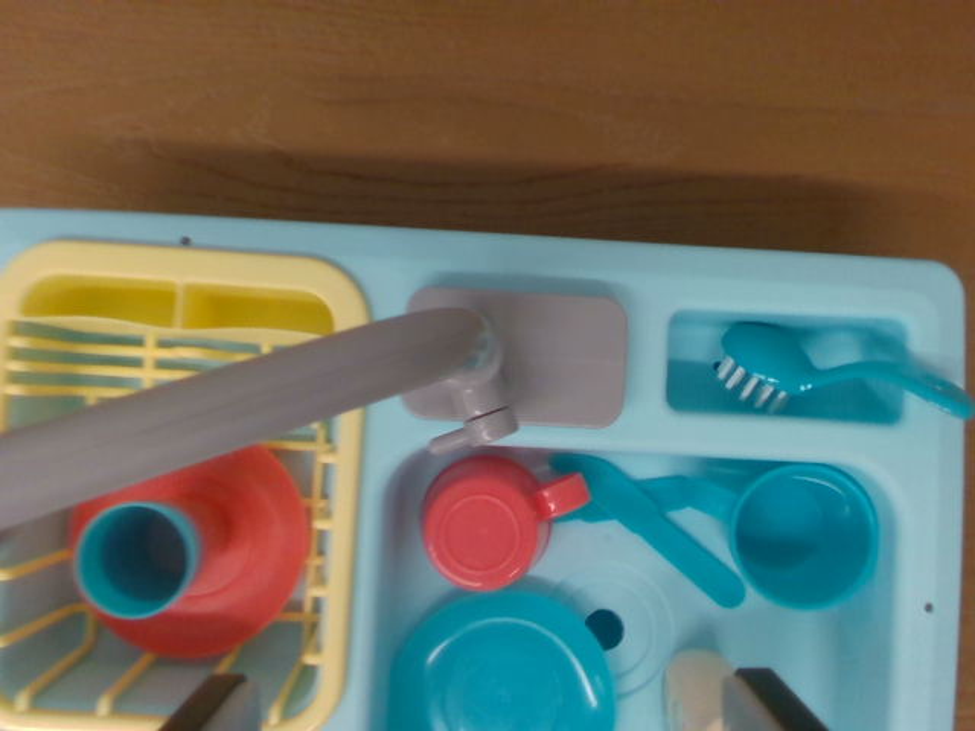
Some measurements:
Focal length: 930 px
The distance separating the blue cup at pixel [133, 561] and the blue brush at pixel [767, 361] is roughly 26 cm.
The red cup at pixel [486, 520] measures 5 cm across.
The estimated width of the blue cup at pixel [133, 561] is 4 cm.
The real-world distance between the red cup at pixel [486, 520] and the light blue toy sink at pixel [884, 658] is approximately 16 cm.
